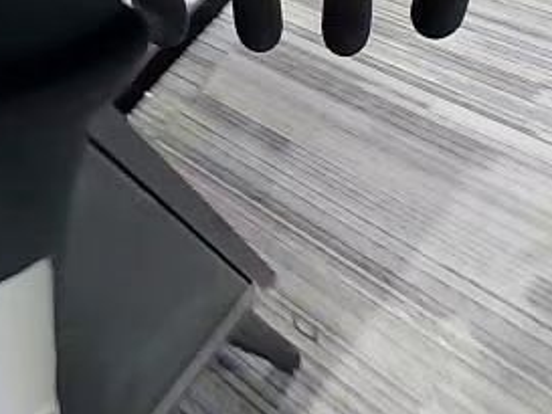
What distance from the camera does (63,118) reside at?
6.5 centimetres

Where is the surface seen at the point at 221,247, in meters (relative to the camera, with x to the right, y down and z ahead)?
(-0.031, 0.023, 0.372)

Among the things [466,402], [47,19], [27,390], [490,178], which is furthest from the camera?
[490,178]

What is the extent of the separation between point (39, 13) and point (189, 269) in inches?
12.10

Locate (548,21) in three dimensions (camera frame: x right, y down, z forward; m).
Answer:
(0.340, -0.232, 0.779)

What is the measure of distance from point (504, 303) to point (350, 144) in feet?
0.880

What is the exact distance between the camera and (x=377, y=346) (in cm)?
67.4

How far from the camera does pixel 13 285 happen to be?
0.073 metres

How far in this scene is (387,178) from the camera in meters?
0.758

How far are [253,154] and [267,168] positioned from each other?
0.032 m

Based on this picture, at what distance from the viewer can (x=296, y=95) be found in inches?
33.62

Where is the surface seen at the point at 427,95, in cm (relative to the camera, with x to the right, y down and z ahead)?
(19.0, -14.0, 78.9)

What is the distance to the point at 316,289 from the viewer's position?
2.375 feet

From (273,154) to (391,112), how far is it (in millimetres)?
159

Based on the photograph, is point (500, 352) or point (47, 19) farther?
point (500, 352)

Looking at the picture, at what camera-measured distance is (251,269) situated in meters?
0.412

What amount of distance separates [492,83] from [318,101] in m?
0.219

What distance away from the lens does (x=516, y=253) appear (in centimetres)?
66.9

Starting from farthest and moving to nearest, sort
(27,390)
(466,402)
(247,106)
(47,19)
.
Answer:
1. (247,106)
2. (466,402)
3. (27,390)
4. (47,19)

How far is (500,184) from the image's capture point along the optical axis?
0.708 metres

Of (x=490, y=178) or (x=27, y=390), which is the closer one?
(x=27, y=390)

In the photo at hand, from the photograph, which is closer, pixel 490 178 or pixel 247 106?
pixel 490 178

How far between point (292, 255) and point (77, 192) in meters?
0.496
